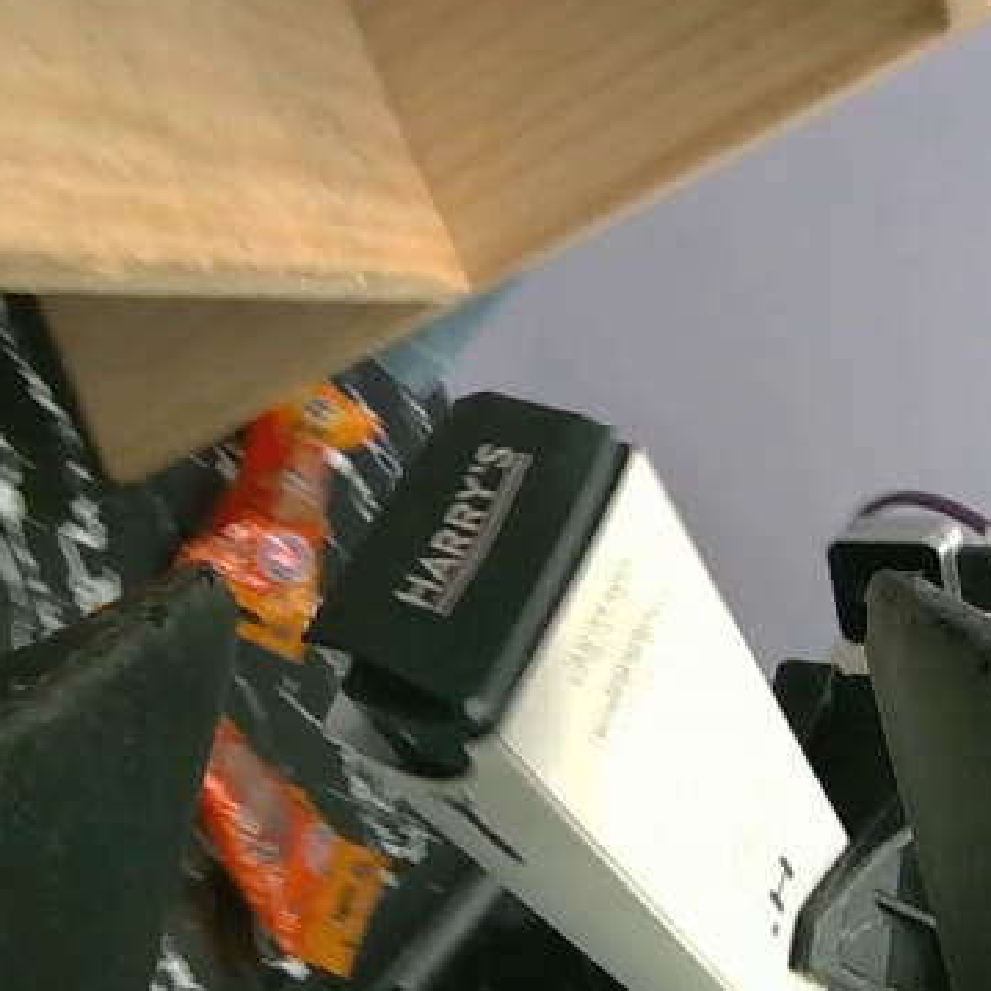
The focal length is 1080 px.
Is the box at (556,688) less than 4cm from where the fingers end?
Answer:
yes
